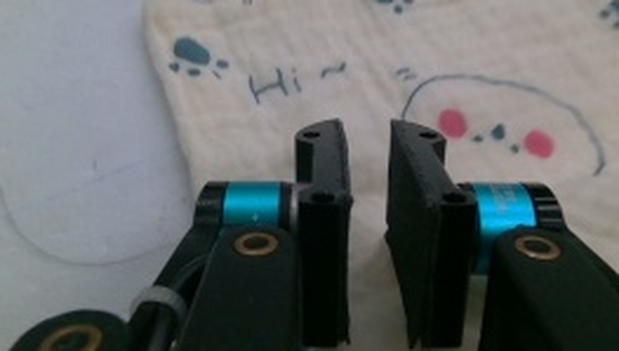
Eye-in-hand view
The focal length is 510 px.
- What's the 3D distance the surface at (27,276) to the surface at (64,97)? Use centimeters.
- Close to 5.0 centimeters.
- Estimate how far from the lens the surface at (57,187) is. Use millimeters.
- Looks like 126 millimeters.
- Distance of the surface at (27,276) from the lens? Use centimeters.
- 11.6 centimeters, roughly.
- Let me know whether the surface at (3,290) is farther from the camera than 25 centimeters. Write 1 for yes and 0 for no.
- 0
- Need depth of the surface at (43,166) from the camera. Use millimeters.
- Looks like 129 millimeters.
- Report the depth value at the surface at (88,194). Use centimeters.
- 12.6 centimeters, roughly.
